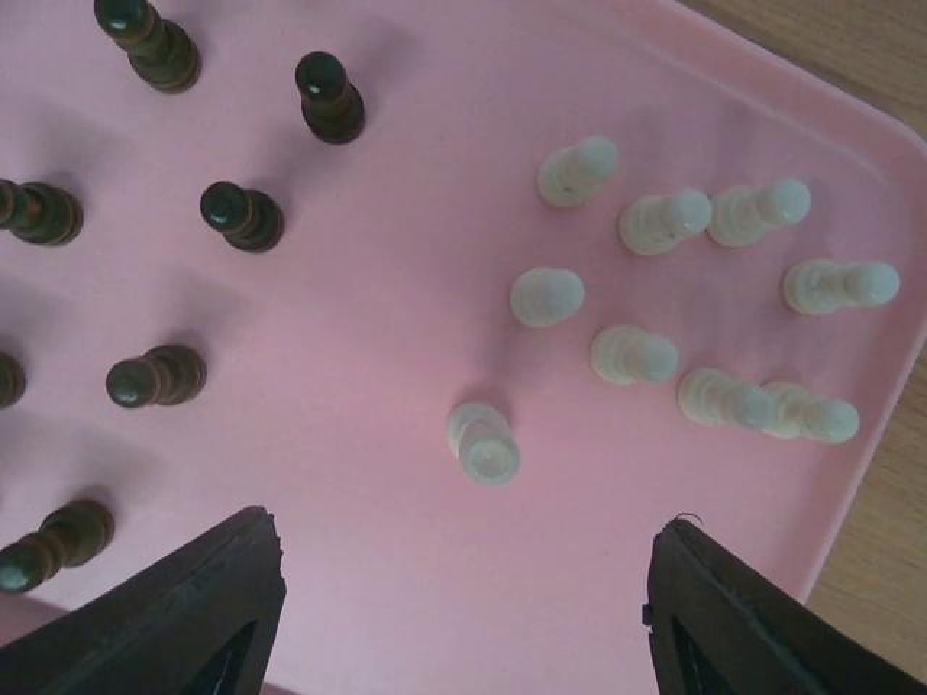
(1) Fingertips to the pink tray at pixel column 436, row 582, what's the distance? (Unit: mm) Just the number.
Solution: 69
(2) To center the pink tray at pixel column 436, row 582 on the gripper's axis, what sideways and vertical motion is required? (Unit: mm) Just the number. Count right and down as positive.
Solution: (-9, 55)
